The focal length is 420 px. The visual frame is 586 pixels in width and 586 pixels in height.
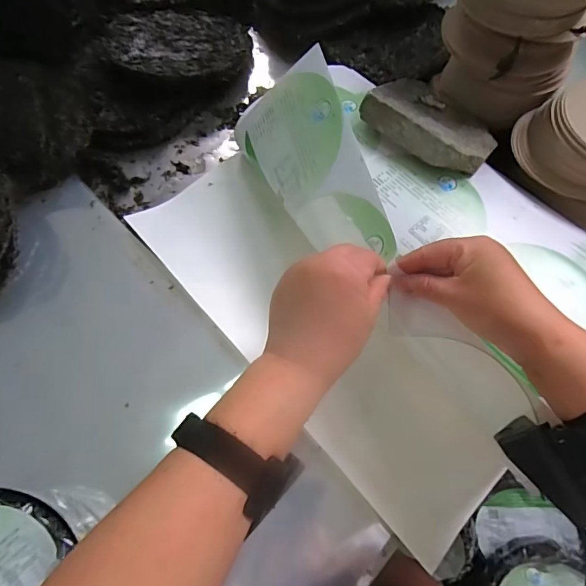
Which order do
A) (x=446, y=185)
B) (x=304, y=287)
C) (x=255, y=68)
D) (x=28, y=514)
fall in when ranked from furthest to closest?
(x=255, y=68), (x=446, y=185), (x=28, y=514), (x=304, y=287)

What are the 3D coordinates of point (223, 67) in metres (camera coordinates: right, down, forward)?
(-0.097, -0.314, 0.585)

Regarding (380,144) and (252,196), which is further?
(252,196)

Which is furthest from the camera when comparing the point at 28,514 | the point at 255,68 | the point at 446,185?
the point at 255,68

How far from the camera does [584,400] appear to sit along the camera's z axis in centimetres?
26.7

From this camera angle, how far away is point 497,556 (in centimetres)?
68.0

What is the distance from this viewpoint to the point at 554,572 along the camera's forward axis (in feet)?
2.115

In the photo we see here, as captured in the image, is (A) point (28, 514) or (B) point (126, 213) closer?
(A) point (28, 514)

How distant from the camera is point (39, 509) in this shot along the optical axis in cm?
33.3

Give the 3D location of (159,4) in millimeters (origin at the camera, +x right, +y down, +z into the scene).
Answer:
(-212, -459, 667)

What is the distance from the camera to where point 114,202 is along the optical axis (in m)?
0.547

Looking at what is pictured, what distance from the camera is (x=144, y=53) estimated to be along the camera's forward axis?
585 mm

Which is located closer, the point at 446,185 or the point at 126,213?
the point at 446,185

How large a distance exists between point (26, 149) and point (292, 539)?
0.635 metres

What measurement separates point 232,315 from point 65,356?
6.96 inches

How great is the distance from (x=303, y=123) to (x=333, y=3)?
288 millimetres

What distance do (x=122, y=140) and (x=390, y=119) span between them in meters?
0.354

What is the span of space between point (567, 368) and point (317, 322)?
161mm

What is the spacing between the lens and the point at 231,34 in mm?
640

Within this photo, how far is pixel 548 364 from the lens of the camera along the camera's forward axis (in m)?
0.275

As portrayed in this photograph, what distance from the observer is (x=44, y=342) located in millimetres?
453

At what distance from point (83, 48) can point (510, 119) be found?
623 millimetres

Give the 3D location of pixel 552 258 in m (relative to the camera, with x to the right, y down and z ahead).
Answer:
(0.269, -0.036, 0.438)
